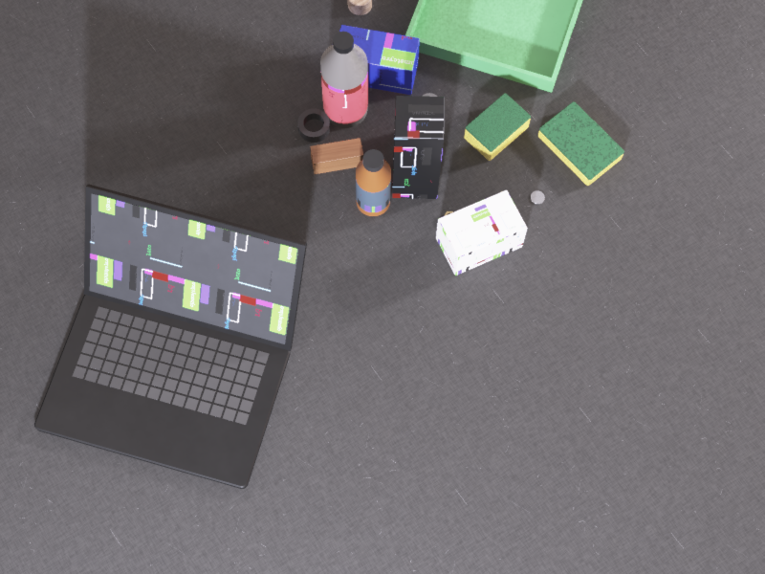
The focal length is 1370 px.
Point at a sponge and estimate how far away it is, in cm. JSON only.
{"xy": [580, 143], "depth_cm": 209.8}
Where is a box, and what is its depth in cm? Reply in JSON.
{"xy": [418, 146], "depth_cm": 192.4}
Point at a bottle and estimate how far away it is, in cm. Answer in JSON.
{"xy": [344, 81], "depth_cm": 199.6}
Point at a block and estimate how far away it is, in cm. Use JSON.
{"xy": [337, 155], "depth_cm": 207.2}
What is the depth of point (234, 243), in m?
1.894
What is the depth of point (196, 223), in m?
1.888
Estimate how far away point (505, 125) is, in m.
2.094
